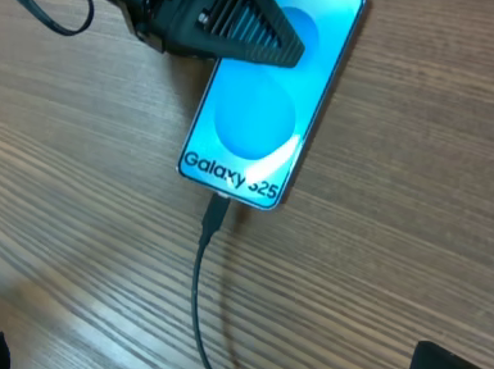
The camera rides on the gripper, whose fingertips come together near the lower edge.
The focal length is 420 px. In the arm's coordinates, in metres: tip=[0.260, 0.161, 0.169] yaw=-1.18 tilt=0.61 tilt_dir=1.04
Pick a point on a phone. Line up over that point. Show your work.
Phone: at (262, 101)
Spot straight below the gripper: (324, 275)
Offset right in the image ≈ -0.037 m
Offset up in the image ≈ 0.112 m
Image right, in the arm's axes = (cos(yaw), sin(yaw)) = (cos(-1.18), sin(-1.18)) = (0.381, -0.925)
Image up, in the arm's axes = (-sin(yaw), cos(yaw)) = (0.925, 0.381)
Move = offset right × image right + offset up × image up = -0.037 × (0.381, -0.925) + 0.112 × (0.925, 0.381) = (0.090, 0.077) m
Goal = tip + move = (0.260, 0.161) + (0.090, 0.077) = (0.350, 0.238) m
Distance to move = √(0.090² + 0.077²) = 0.118 m
Lined up already (within 0.02 m)? 0.118 ≥ 0.02, so no
